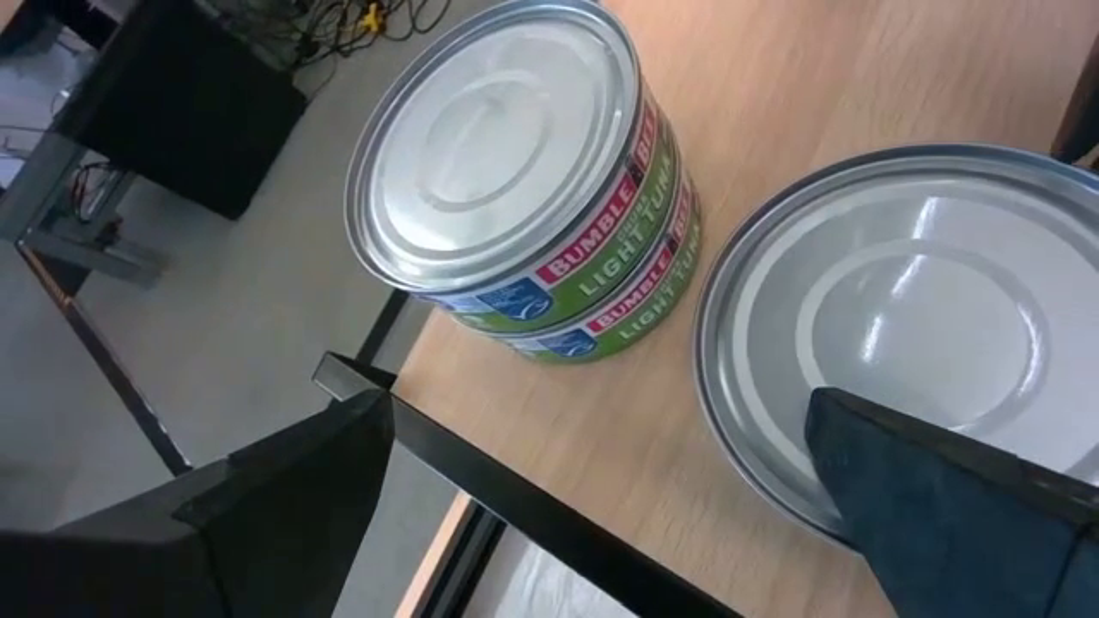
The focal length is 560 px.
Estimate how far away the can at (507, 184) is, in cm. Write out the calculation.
Physical size ≈ 7.1 cm
Opposite edges: (413, 292), (630, 44)
Size in the image = √((630 − 413)² + (292 − 44)²) = 330 px
Distance from the camera = focal length × physical size / size in the image = 560 × 7.1 / 330 = 12.0 cm
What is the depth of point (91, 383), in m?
2.247
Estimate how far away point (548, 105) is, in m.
0.124
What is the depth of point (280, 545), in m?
0.070
